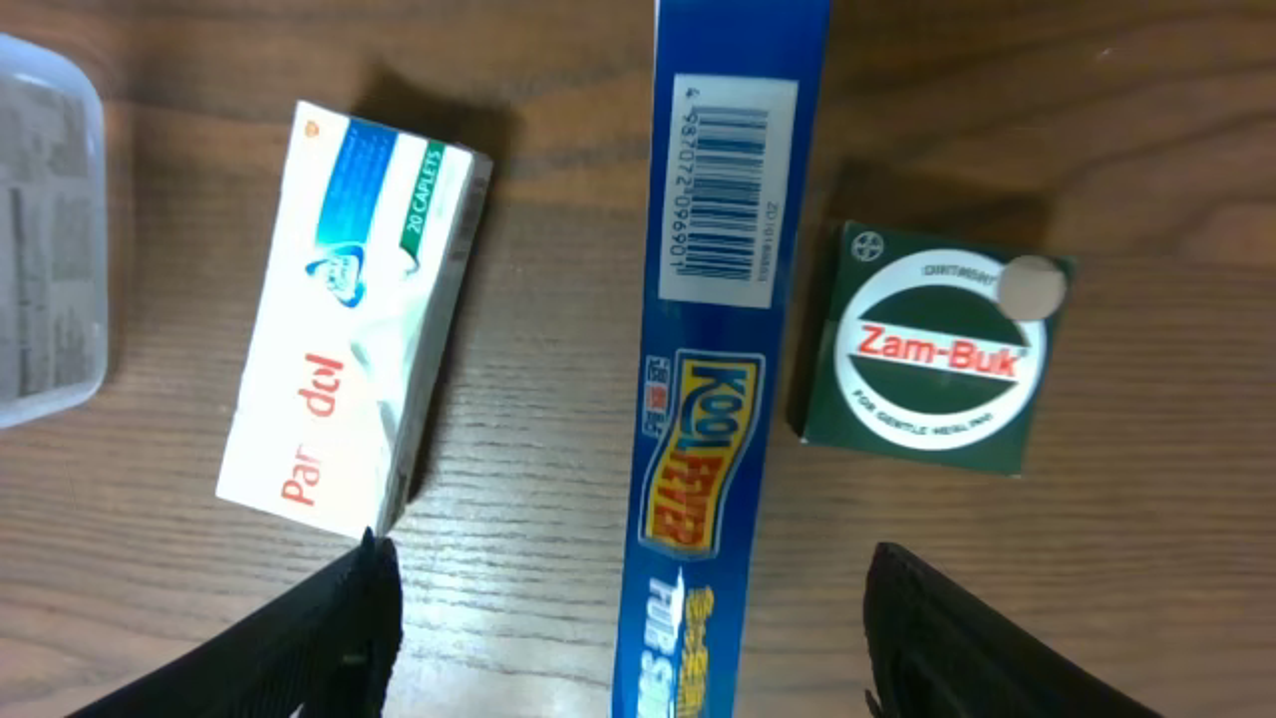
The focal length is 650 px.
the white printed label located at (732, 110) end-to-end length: 3.4 centimeters
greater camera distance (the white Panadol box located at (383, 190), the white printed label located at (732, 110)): the white Panadol box
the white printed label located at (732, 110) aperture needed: 1.8 centimeters
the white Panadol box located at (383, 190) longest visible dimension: 11.7 centimeters
